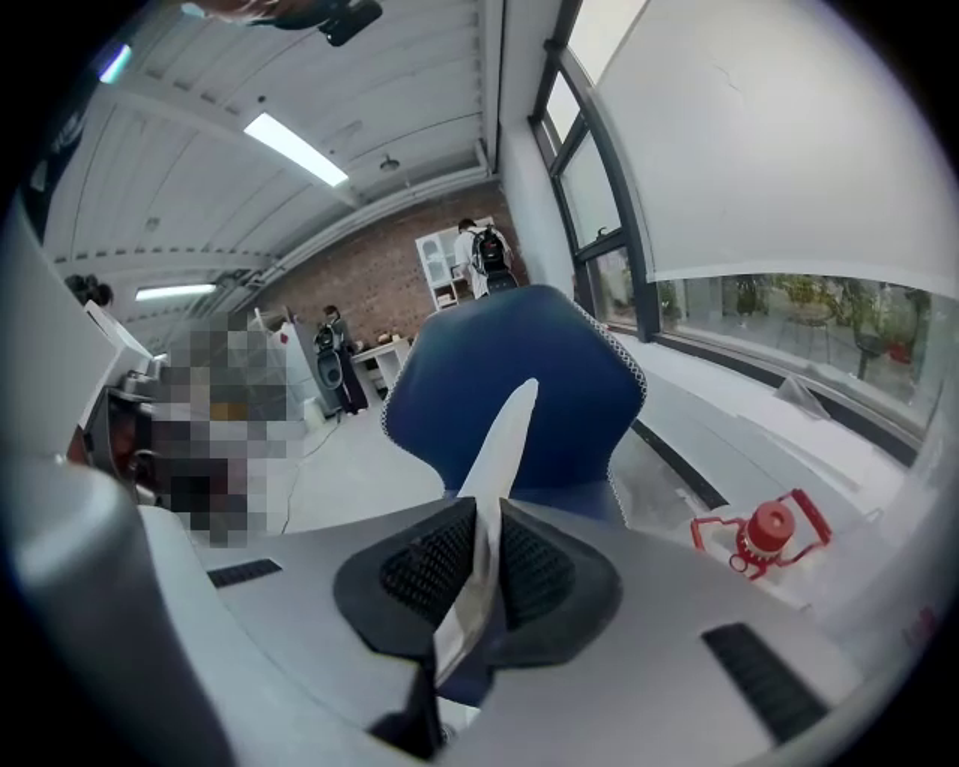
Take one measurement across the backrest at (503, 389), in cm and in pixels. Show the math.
Real size ≈ 42.7 cm
Edges: (414, 345), (615, 446)
Apparent size = √((615 - 414)² + (446 - 345)²) = 225 px
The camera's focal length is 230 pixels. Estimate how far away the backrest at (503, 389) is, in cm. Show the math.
Depth = focal length × real size / apparent size = 230 × 42.7 / 225 = 43.6 cm
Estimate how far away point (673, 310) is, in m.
1.097
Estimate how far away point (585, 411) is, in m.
0.356
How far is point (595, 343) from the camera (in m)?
0.334
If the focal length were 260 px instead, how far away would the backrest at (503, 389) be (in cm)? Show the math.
Depth = focal length × real size / apparent size = 260 × 42.7 / 225 = 49.3 cm
